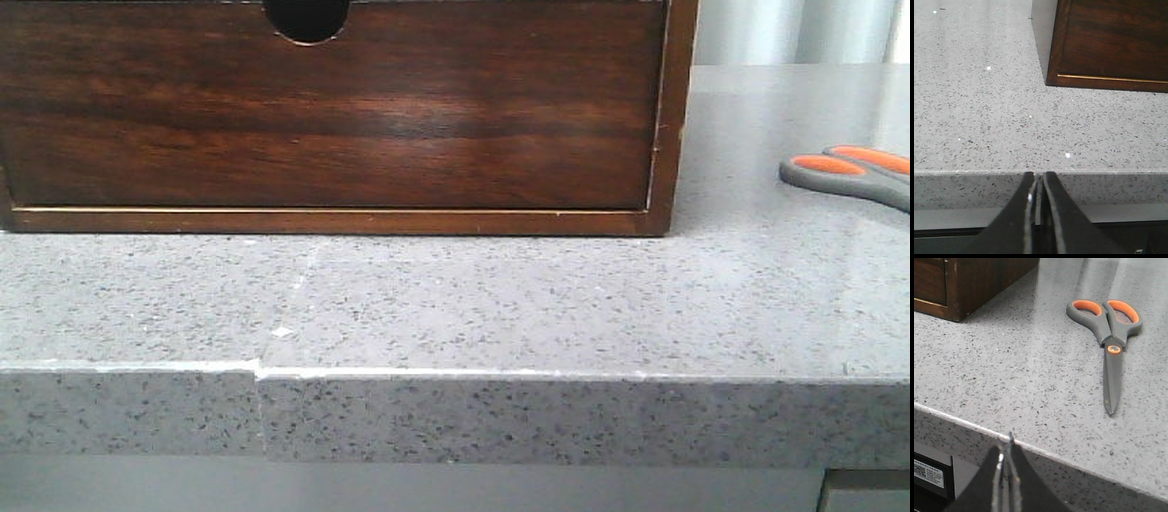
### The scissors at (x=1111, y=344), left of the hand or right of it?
right

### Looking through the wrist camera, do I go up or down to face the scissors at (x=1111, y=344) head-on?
up

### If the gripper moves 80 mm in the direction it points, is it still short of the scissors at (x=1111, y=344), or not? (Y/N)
Y

